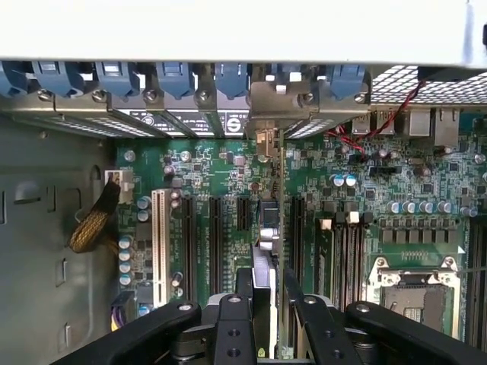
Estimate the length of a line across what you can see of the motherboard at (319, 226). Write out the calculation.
True size: about 27.4 cm
Endpoints: (119, 226), (470, 226)
Size in the image = 470 - 119 = 351 px
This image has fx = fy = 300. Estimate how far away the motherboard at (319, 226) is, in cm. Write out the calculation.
Depth = focal length * true size / size in the image = 300 * 27.4 / 351 = 23.4 cm
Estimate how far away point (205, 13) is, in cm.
7.2
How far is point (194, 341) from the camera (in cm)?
9.4
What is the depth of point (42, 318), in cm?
15.1
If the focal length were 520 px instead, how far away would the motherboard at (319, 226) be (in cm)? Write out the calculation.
Depth = focal length * true size / size in the image = 520 * 27.4 / 351 = 40.6 cm
